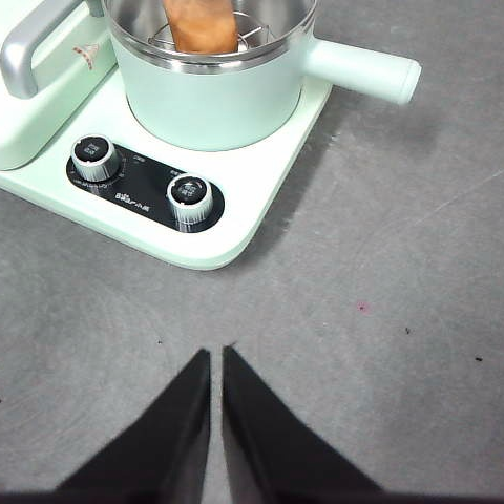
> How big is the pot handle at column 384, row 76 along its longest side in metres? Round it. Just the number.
0.08
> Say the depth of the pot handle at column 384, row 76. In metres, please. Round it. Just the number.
0.33
